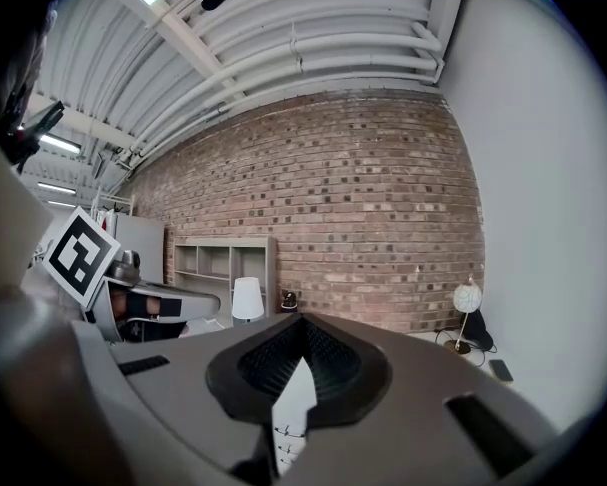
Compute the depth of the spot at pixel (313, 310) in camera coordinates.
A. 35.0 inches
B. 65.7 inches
A
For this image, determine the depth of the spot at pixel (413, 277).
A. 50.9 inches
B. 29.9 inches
B
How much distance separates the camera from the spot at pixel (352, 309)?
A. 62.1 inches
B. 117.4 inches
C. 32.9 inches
C
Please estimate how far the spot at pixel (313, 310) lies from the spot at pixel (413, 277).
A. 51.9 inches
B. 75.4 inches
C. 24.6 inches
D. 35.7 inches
C
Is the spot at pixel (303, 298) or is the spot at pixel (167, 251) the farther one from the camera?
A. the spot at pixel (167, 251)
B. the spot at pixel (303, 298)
A
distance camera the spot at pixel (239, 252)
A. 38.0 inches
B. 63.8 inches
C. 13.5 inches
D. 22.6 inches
A
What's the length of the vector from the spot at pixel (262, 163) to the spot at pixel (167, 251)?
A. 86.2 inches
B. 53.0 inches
B
